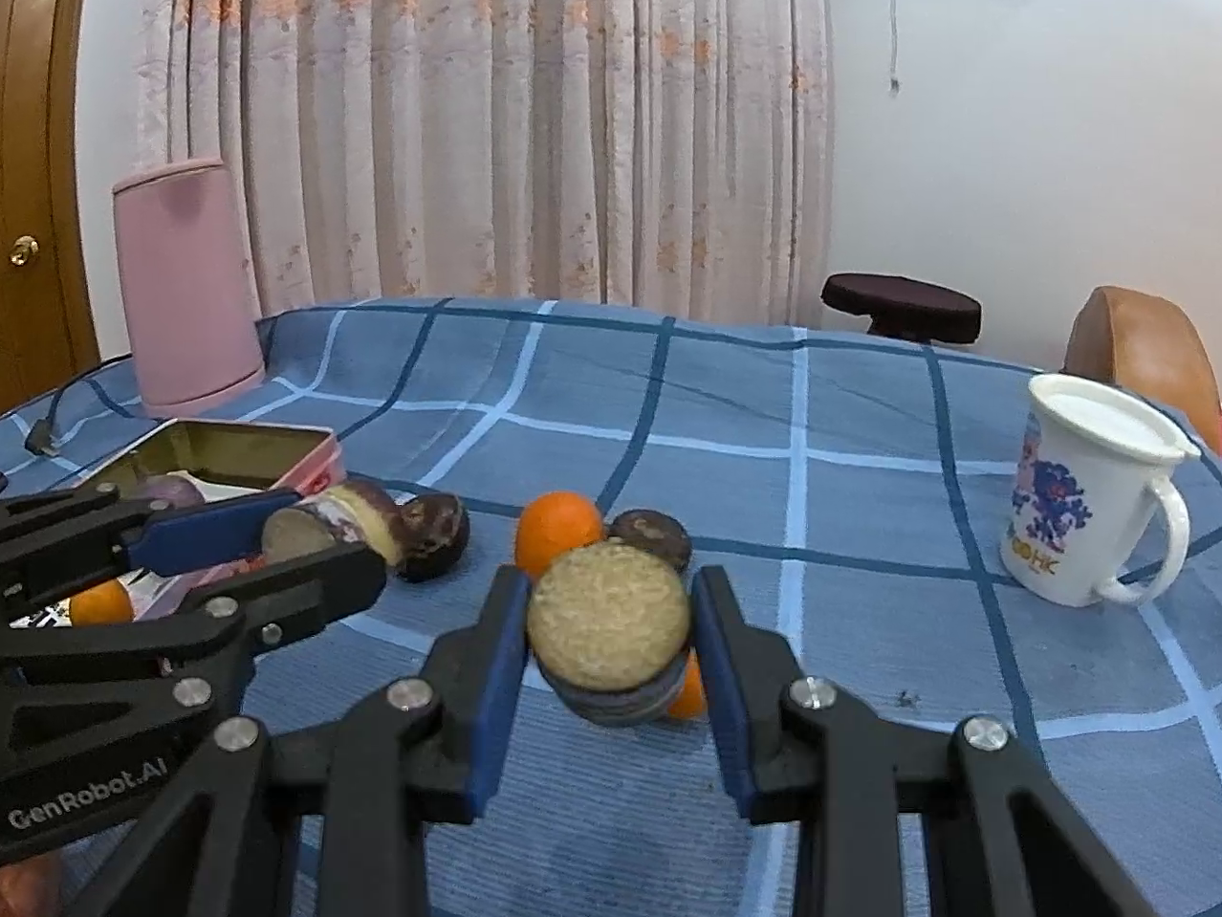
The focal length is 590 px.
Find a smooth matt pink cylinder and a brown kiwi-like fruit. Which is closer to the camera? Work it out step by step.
Smooth matt pink cylinder: pixel (180, 246), depth ≈ 38.9 cm
Brown kiwi-like fruit: pixel (658, 534), depth ≈ 25.9 cm
Depths: 25.9 < 38.9
Closer: brown kiwi-like fruit
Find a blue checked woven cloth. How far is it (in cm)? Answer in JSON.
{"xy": [860, 578], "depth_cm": 25.7}
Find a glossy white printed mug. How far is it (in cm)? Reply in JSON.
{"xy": [1099, 452], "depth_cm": 19.1}
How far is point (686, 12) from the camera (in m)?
1.469
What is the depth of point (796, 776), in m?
0.065
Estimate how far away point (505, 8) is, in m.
1.136
